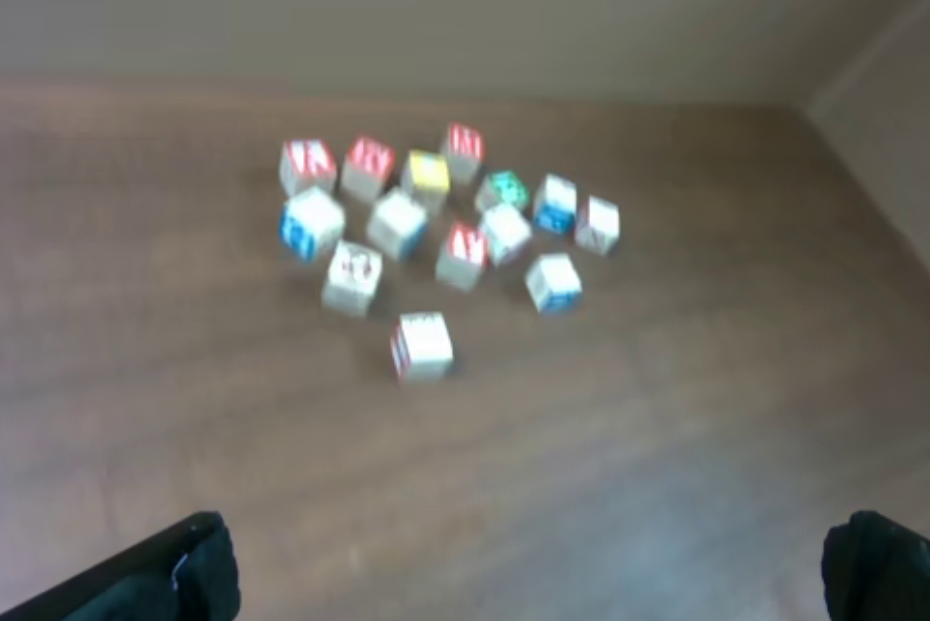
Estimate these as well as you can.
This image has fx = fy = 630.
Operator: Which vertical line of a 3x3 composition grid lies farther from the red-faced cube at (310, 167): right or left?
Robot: right
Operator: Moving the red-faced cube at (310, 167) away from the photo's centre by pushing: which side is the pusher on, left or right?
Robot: right
